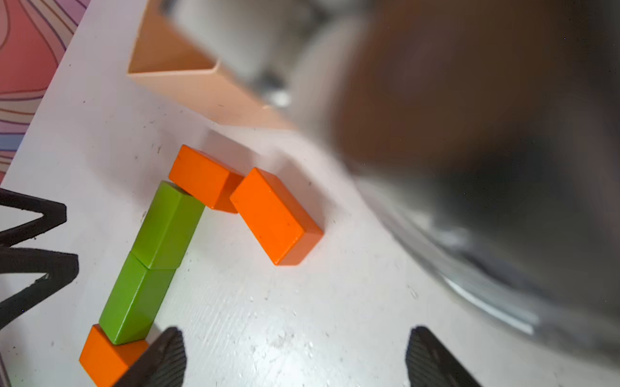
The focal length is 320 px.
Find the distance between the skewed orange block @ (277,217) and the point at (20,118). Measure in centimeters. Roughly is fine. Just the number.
53
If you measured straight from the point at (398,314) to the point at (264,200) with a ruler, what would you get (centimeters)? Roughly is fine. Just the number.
10
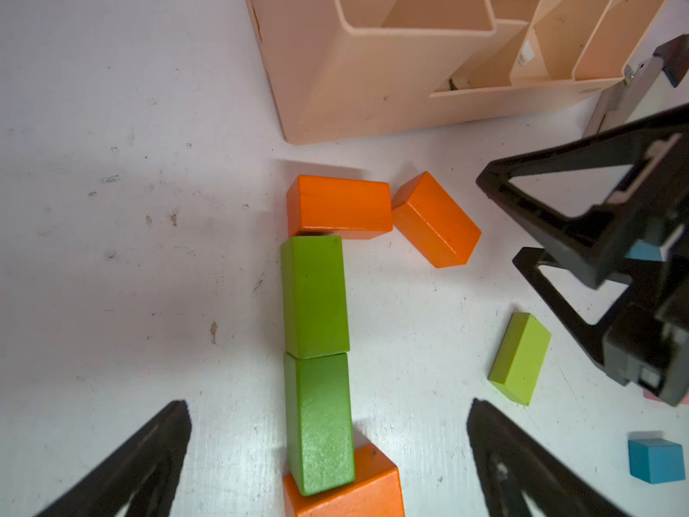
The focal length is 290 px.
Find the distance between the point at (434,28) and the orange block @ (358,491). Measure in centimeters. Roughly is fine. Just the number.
24
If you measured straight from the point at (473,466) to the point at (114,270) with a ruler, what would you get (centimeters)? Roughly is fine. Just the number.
26
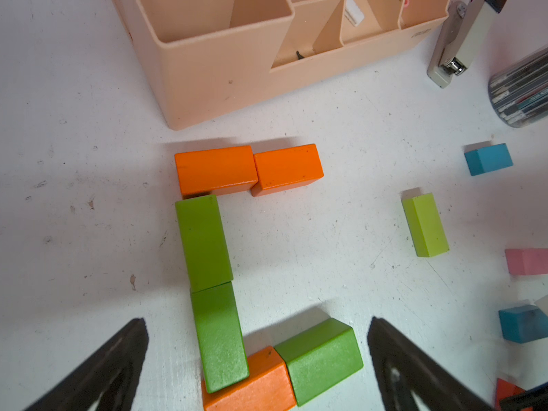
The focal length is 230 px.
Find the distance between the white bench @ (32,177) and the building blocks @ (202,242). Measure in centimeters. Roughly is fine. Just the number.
13
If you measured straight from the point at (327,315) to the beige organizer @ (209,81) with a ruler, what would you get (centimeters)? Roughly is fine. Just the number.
20
